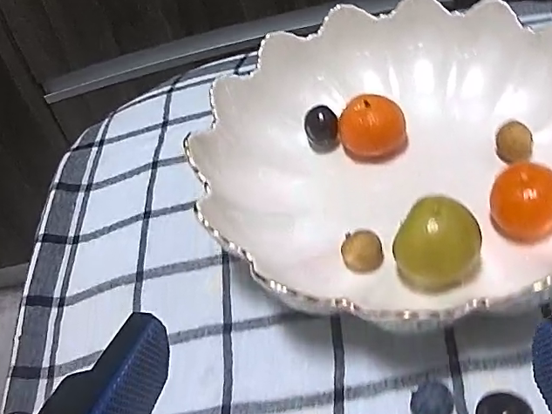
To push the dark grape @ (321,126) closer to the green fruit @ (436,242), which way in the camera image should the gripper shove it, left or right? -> Right.
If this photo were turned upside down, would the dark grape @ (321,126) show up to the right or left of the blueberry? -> Right.
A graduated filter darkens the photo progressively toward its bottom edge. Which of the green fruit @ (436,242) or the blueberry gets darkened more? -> The blueberry.
